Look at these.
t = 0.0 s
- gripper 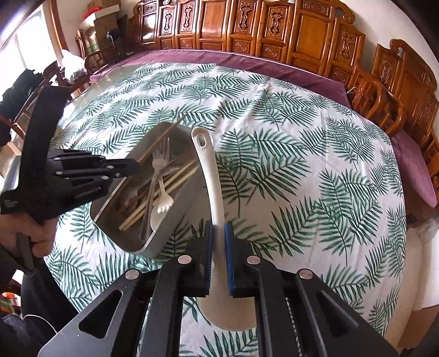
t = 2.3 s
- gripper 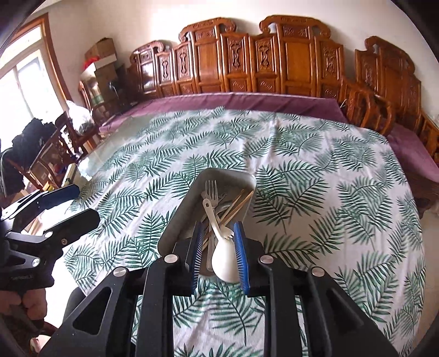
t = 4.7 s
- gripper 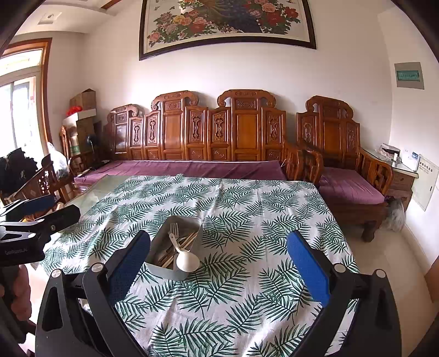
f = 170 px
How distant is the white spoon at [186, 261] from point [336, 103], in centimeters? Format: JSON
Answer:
{"estimate_cm": 167.8}
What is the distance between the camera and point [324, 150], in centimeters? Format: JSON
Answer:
{"estimate_cm": 129.2}
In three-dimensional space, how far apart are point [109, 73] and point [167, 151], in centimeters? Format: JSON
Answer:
{"estimate_cm": 138.1}
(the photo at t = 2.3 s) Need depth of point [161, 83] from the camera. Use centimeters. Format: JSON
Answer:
{"estimate_cm": 137.4}
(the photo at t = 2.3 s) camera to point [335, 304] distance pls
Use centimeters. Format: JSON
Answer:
{"estimate_cm": 4.6}
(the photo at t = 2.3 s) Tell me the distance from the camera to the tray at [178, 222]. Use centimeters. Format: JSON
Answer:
{"estimate_cm": 30.3}
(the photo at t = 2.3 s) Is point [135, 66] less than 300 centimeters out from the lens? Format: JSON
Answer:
{"estimate": true}
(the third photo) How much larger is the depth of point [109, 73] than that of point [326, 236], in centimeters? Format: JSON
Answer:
{"estimate_cm": 96.6}
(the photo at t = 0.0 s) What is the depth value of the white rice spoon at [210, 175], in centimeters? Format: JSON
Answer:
{"estimate_cm": 13.5}
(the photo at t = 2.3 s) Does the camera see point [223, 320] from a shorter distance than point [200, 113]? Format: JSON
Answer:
{"estimate": true}
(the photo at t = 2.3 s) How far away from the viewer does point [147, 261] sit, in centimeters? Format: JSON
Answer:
{"estimate_cm": 29.0}
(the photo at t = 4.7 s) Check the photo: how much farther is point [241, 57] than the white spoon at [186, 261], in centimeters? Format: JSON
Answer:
{"estimate_cm": 85.1}
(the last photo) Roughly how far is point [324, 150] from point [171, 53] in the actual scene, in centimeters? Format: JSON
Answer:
{"estimate_cm": 174.7}
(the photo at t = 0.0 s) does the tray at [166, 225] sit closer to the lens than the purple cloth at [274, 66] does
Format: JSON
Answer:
{"estimate": true}
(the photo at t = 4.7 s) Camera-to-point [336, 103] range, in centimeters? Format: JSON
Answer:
{"estimate_cm": 114.2}
